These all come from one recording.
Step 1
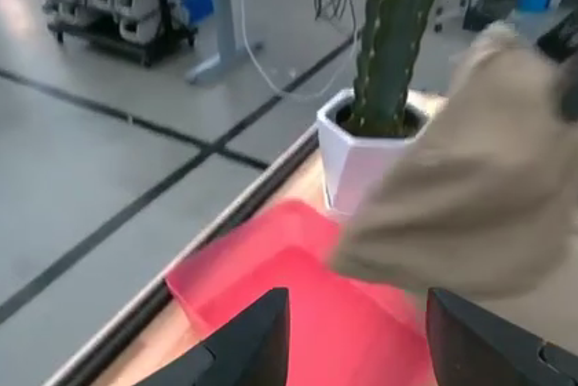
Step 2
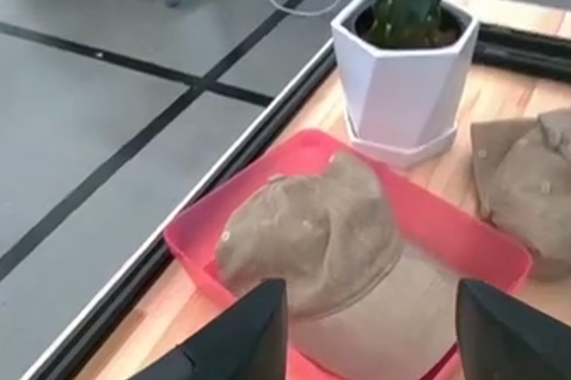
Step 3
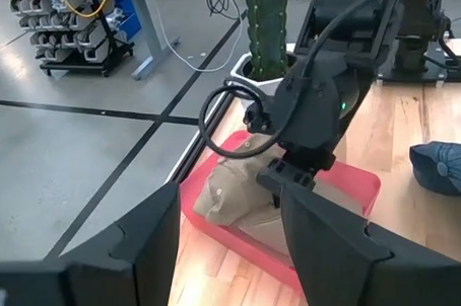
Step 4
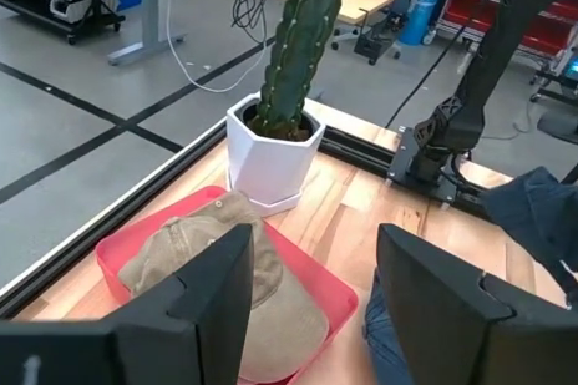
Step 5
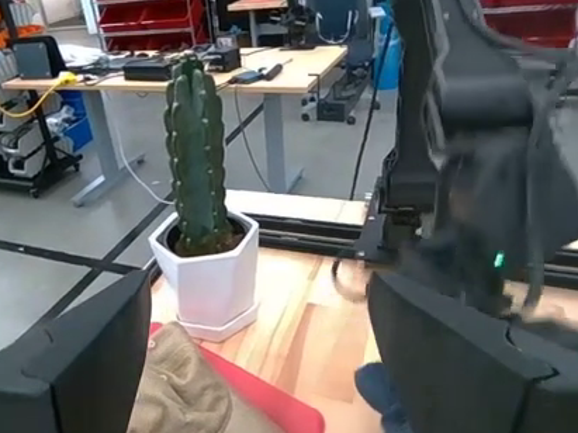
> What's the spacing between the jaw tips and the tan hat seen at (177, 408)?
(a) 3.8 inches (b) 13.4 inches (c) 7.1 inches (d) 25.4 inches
(b) 13.4 inches
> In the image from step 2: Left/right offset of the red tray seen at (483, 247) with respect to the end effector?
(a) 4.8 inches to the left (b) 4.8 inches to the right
(b) 4.8 inches to the right
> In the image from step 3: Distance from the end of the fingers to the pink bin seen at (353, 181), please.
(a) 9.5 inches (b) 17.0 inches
(b) 17.0 inches
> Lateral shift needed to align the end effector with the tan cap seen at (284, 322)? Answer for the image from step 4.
0.3 inches to the left
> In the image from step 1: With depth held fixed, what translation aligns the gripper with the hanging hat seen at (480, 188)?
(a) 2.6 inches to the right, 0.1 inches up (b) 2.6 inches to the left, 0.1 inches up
(a) 2.6 inches to the right, 0.1 inches up
